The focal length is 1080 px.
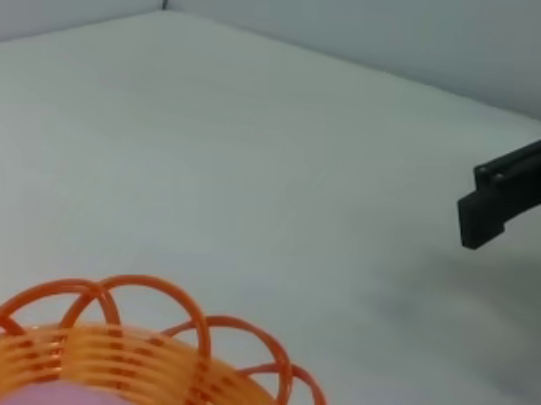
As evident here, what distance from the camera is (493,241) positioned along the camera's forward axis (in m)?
0.623

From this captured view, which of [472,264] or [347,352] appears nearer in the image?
[347,352]

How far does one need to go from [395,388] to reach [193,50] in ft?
1.556

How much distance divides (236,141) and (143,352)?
1.124 feet

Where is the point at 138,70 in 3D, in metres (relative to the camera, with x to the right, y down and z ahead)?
(-0.097, -0.097, 0.789)

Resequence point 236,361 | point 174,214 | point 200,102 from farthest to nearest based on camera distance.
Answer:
point 200,102, point 174,214, point 236,361

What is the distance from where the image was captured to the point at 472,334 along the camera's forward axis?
51.0 centimetres

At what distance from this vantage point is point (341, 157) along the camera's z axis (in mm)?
702

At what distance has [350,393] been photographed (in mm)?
442

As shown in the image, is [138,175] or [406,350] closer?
[406,350]

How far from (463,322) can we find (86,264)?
0.178m

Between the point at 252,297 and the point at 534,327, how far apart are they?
141 mm

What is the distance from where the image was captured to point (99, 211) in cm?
54.6

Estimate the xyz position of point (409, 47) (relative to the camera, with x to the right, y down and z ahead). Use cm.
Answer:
(12.0, -13.4, 93.3)

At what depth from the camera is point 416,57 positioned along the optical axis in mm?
934

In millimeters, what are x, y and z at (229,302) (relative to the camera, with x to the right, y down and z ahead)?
(-18, 45, 488)

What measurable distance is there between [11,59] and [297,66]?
9.81 inches

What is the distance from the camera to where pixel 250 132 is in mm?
710

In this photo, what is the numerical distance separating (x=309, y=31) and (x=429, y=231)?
0.383 meters

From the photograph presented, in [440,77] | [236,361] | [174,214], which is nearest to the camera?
[236,361]

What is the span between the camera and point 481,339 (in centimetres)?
50.9

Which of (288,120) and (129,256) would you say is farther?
(288,120)

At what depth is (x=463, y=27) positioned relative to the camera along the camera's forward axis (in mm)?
912
